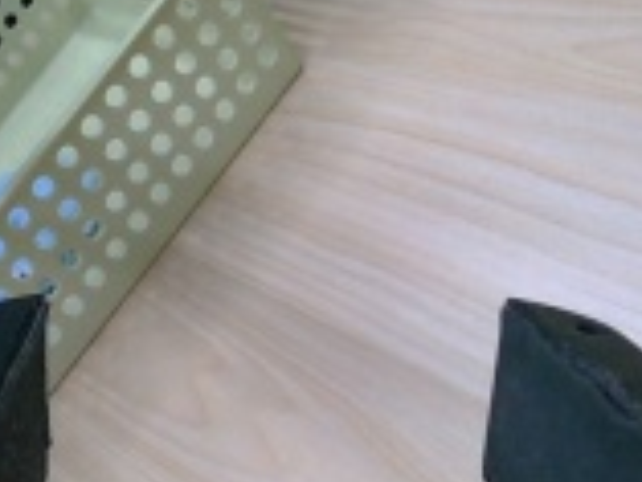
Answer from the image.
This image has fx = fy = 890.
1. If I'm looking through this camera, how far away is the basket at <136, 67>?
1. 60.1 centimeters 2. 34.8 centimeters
2
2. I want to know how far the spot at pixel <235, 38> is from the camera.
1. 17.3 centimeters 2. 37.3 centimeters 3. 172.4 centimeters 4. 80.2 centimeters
2
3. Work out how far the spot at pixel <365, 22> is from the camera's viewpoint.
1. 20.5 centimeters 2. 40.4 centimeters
2
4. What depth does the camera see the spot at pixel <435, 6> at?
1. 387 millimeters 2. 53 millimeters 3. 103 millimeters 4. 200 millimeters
1
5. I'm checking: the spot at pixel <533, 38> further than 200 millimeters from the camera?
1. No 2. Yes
2
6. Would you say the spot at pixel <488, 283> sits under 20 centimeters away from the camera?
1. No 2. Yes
1
